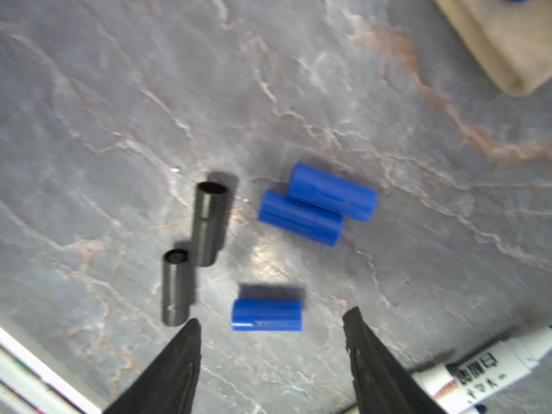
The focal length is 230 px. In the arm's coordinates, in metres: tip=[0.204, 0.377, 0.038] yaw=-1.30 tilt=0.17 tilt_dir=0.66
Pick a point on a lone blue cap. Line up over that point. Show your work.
Lone blue cap: pixel (267, 315)
Going straight down, the gripper lands at: (276, 288)
Offset right in the image ≈ -0.004 m
Offset up in the image ≈ -0.007 m
Image right, in the arm's axes = (cos(yaw), sin(yaw)) = (cos(-1.30), sin(-1.30)) = (0.267, -0.964)
Image up, in the arm's axes = (-sin(yaw), cos(yaw)) = (0.964, 0.267)
Move = offset right · image right + offset up · image up = -0.004 · (0.267, -0.964) + (-0.007) · (0.964, 0.267) = (-0.008, 0.002) m
New position = tip + move = (0.204, 0.377) + (-0.008, 0.002) = (0.196, 0.379) m
Distance to move = √((-0.008)² + 0.002²) = 0.008 m
Lined up to begin with (within 0.02 m)? 0.008 < 0.02, so yes
